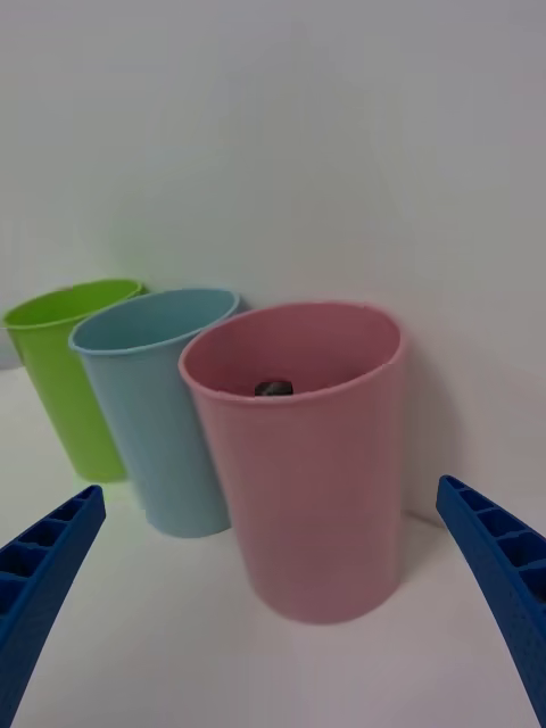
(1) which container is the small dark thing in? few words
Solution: in the pink bin
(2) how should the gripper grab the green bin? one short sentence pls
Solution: Pinch the rim gently with one finger inside and one outside, since the wall looks thin.
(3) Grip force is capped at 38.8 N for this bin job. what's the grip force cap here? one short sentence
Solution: The grip force cap is 38.8 N.
(4) Estimate how far the pink bin at x=313, y=478 lies from the light blue bin at x=159, y=410 in the physical scene.
Solution: 0.159 m
(5) Report the point-to-point distance between pixel x=496, y=648 and pixel x=121, y=653.
Solution: 0.288 m
(6) Straight-line distance, pixel x=168, y=685 to pixel x=208, y=232?
Solution: 0.398 m
(7) In this image, which is closer: the light blue bin at x=159, y=410 or the pink bin at x=313, y=478?
Solution: The pink bin
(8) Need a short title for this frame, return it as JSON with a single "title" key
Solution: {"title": "Three colored bins beside a white wall"}
